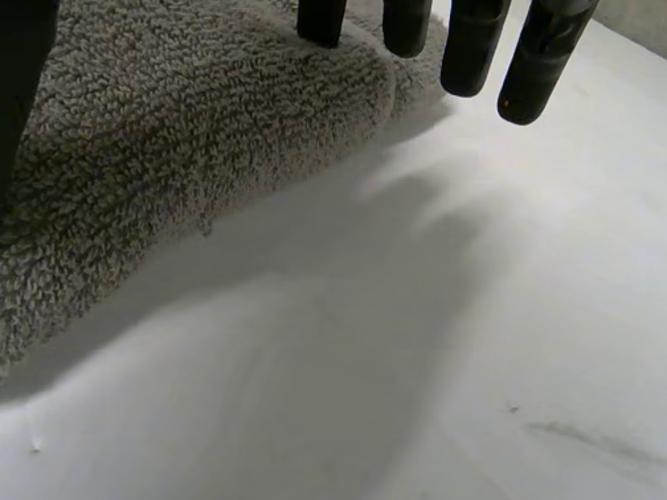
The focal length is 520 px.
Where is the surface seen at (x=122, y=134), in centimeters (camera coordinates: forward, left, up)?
(14.6, 6.1, 3.3)

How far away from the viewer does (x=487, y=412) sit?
141 millimetres

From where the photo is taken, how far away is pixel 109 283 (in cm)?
12.7

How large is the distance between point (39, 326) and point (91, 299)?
14mm

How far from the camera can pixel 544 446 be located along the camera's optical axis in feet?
0.46

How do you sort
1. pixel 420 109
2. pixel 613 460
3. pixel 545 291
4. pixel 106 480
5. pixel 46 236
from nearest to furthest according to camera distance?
pixel 106 480 < pixel 46 236 < pixel 613 460 < pixel 545 291 < pixel 420 109

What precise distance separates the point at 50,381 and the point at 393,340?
86 millimetres

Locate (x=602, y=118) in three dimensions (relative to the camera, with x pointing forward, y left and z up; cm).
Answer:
(32.8, -16.6, 8.1)

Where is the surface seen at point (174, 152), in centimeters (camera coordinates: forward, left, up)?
(14.7, 4.6, 2.8)

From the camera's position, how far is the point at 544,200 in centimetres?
23.0

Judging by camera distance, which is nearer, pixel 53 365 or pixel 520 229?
pixel 53 365

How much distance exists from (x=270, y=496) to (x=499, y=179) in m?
0.17

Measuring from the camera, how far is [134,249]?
0.440ft

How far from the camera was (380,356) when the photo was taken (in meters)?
0.14

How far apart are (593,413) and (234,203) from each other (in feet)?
0.40

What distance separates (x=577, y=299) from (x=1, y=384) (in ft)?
0.58

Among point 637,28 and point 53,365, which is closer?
point 53,365

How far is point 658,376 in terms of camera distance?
6.83 inches

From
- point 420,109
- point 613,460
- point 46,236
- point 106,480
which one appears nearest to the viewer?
point 106,480

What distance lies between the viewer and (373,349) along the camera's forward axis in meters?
0.14

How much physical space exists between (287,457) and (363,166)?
0.12m

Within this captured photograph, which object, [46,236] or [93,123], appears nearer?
[46,236]

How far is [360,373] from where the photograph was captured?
0.445 ft
